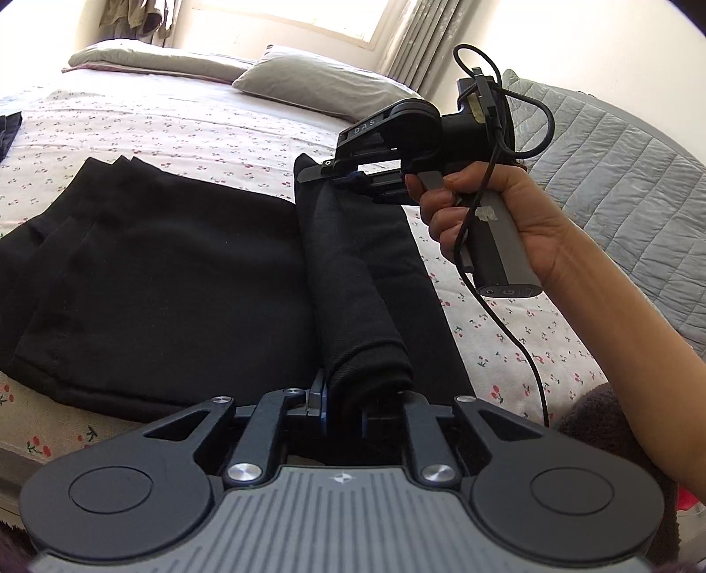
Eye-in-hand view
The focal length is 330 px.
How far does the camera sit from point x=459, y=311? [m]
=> approximately 0.311 m
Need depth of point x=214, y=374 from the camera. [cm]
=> approximately 15.4 cm
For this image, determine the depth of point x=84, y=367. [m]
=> approximately 0.125 m
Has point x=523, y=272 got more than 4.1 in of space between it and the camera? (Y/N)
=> Y
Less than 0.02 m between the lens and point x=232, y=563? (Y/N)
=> N
